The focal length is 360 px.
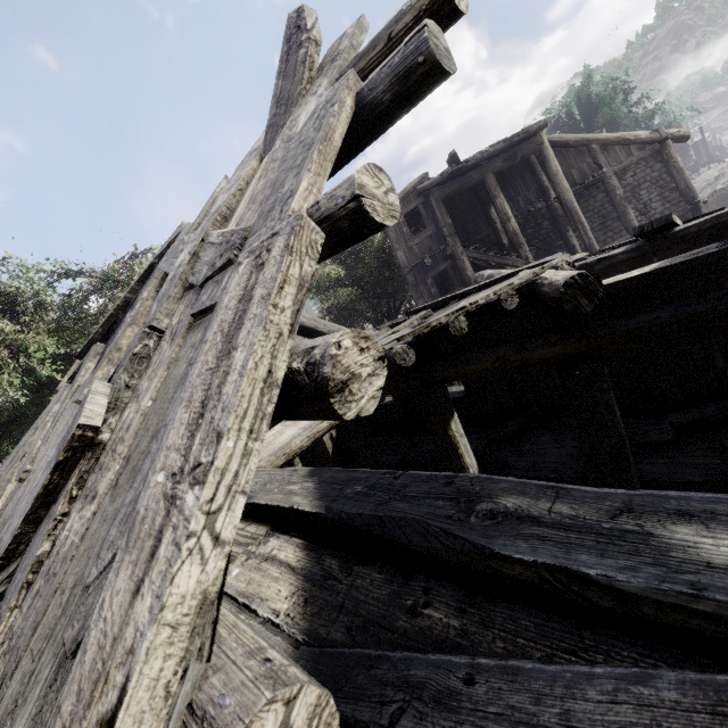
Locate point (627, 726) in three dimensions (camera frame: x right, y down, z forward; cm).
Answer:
(44, 61, 61)

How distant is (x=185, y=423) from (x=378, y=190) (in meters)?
1.04

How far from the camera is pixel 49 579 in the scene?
4.99ft

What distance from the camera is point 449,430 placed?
20.8 feet

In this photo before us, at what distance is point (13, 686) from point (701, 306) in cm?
544

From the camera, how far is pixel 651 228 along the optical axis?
5371mm

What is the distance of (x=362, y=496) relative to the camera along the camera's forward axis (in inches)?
72.1

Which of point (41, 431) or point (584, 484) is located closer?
point (41, 431)

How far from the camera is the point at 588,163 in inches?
622

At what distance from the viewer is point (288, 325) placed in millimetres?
925

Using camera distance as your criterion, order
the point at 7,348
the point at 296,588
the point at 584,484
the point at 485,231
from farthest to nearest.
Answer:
the point at 485,231 → the point at 7,348 → the point at 584,484 → the point at 296,588

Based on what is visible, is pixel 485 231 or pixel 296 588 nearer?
pixel 296 588

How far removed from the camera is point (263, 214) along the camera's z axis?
173 centimetres

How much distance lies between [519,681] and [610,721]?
181 mm

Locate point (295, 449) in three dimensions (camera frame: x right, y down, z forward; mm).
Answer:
(-735, 917, 3889)

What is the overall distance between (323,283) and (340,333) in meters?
19.2

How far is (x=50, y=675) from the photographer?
1.08 meters

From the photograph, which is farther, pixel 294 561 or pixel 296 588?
pixel 294 561

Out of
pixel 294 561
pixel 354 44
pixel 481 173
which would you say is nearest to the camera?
pixel 294 561

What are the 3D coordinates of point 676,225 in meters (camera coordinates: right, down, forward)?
(4.75, -2.10, 5.54)

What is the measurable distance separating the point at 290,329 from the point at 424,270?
15463mm

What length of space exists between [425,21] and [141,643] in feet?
7.41

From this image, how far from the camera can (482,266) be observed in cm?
1716
